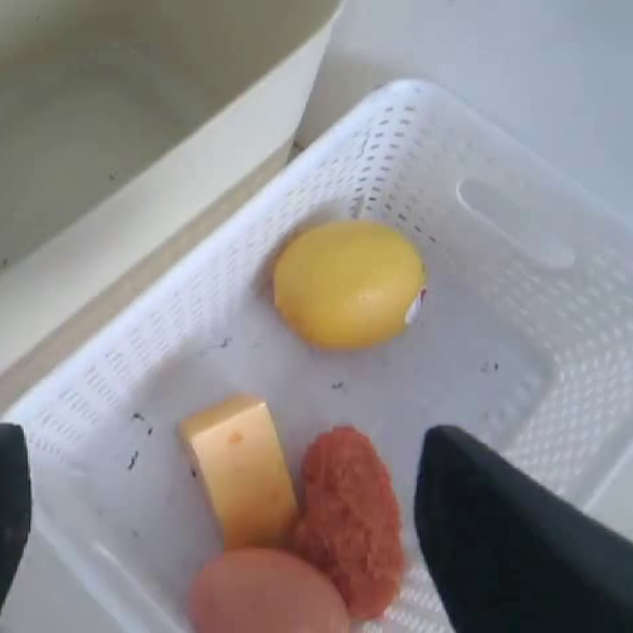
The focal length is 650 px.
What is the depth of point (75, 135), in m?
0.344
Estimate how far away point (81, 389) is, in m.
0.222
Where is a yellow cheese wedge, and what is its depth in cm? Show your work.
Location: (231, 441)
Endpoints: (206, 490), (284, 460)
Size in the image = sqrt((284 - 206)**2 + (490 - 460)**2) = 84 px
True size ~ 3.2 cm
Depth = focal length * true size / size in the image = 650 * 3.2 / 84 = 24.8 cm
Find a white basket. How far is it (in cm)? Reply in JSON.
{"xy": [521, 352], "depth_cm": 30.1}
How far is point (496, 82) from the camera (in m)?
0.236
